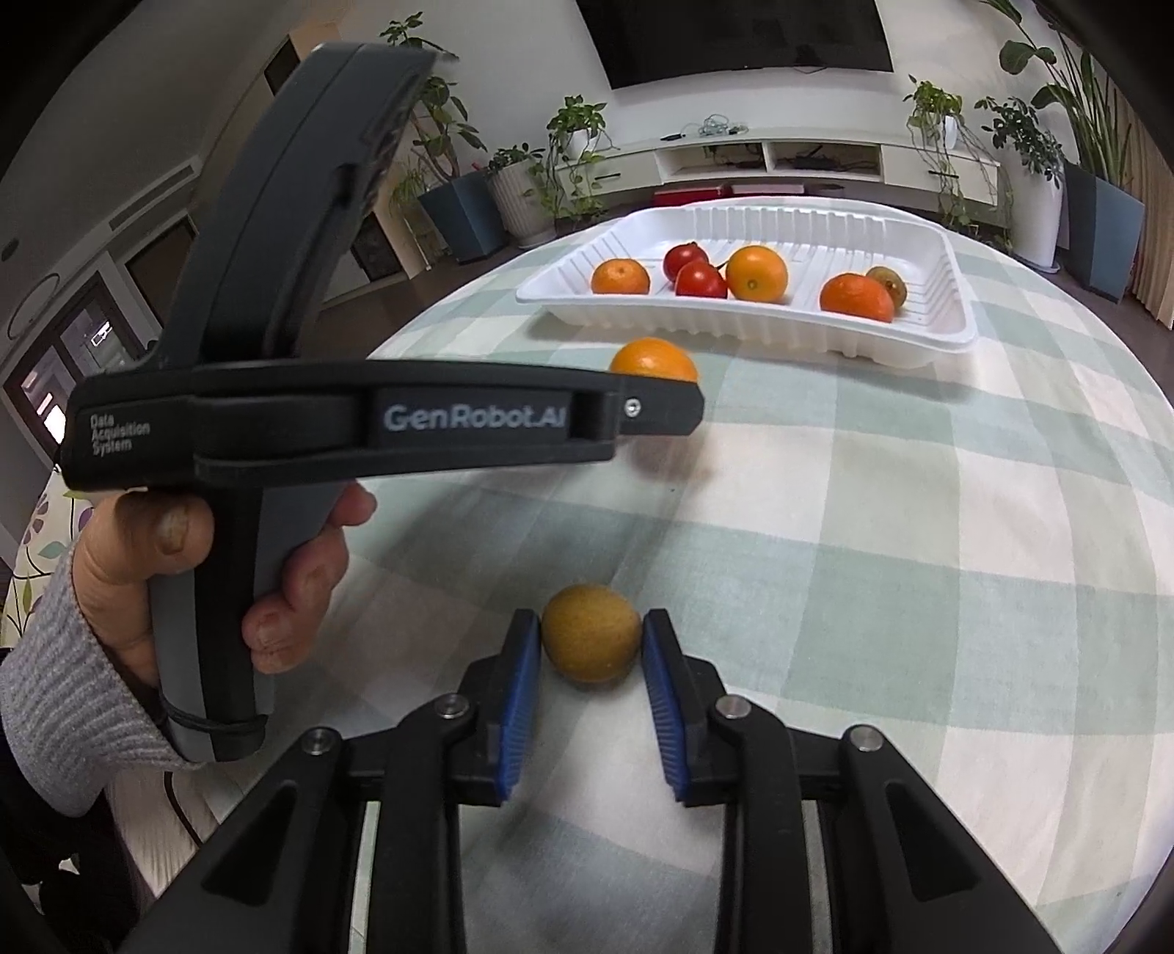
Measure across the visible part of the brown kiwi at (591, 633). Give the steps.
Actual span ≈ 3.0 cm
Endpoints: (588, 583), (596, 688)
Span in pixels = √((596 - 588)² + (688 - 583)²) = 105 px
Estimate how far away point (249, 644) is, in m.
0.094
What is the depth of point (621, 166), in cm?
168.9
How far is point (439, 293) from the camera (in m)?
2.161
